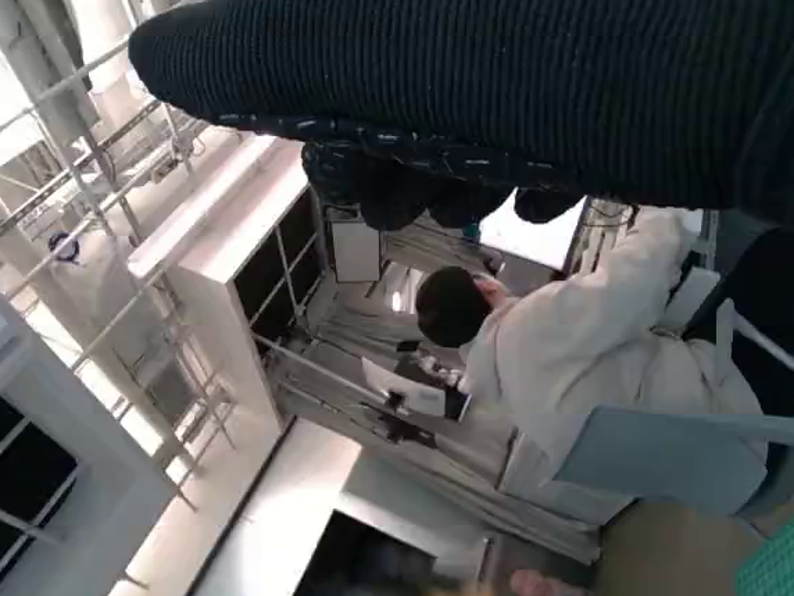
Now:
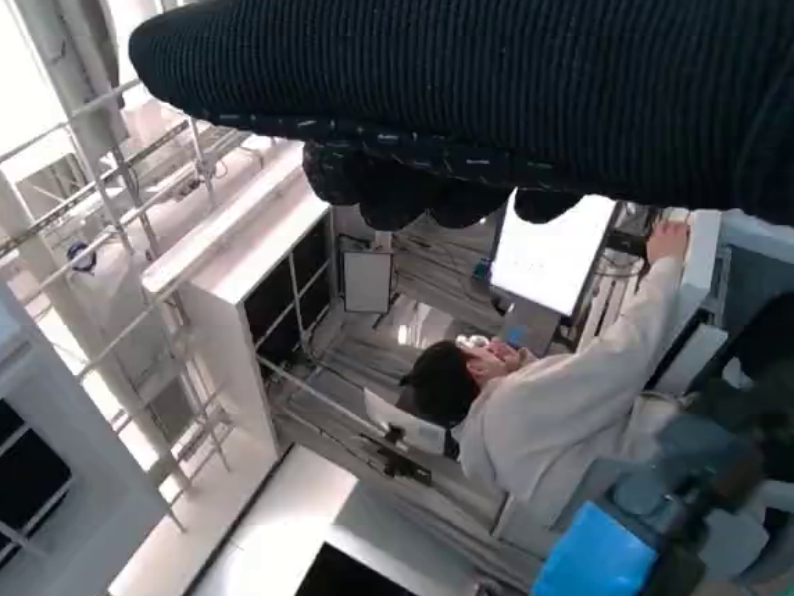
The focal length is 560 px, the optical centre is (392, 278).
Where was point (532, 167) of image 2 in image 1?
on the gripper
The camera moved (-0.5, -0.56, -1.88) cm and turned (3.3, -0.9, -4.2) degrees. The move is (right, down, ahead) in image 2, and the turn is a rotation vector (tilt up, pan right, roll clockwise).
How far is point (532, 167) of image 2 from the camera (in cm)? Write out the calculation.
In image 1: it moves with the camera, so can't triangulate
Depth by eye ≈ 7.0 cm
